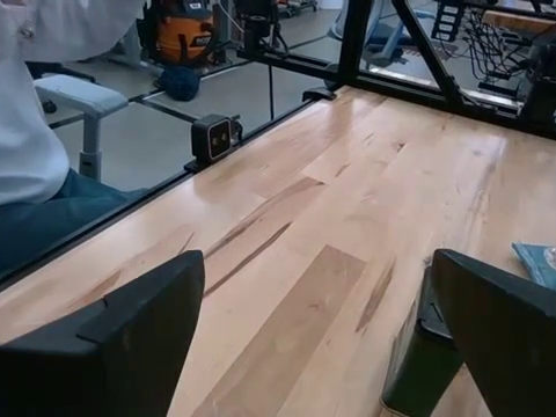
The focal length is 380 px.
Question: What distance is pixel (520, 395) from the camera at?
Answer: 7.3 cm

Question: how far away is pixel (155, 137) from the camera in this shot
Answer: 244.2 cm

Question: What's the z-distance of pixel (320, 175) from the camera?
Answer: 50.4 cm

